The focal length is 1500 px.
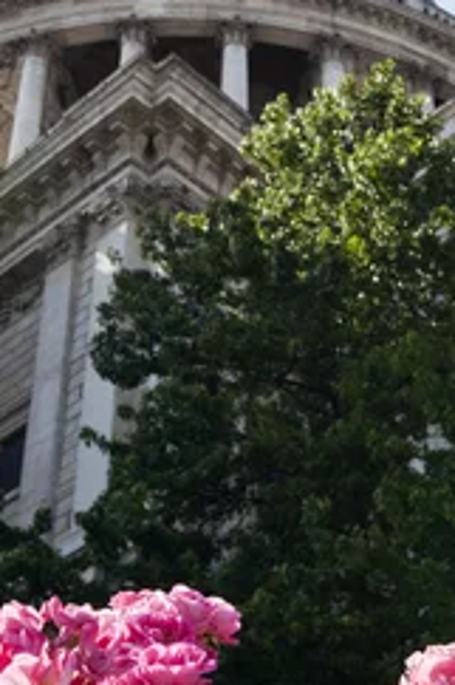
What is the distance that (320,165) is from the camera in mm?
14829

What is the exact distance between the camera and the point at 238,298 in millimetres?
13533

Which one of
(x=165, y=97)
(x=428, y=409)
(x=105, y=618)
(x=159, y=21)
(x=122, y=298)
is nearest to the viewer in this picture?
(x=105, y=618)

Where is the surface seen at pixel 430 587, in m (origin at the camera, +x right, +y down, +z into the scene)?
(1.33, 1.59, 9.86)

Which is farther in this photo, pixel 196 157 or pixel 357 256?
pixel 196 157

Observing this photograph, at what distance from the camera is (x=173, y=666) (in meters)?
4.55

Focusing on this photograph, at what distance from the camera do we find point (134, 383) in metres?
14.4

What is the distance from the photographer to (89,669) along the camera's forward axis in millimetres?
4764

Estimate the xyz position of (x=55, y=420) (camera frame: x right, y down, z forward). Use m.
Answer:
(-2.19, 0.98, 19.18)

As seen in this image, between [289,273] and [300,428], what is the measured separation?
1692mm

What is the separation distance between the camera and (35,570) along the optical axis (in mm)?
12042

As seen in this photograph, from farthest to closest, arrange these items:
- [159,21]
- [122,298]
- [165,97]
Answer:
[159,21] > [165,97] > [122,298]

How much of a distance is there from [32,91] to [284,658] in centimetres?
2950

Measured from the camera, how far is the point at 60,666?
4.73m

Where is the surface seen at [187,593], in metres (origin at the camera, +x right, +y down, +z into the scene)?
(-0.13, 0.81, 4.93)

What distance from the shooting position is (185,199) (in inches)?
834

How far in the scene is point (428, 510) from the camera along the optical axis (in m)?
10.5

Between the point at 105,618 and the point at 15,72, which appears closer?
the point at 105,618

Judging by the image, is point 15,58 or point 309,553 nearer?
point 309,553

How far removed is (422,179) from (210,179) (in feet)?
28.0

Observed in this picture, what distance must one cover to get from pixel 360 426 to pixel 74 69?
31672mm

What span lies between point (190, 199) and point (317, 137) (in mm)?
6218

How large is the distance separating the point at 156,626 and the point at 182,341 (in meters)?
9.09
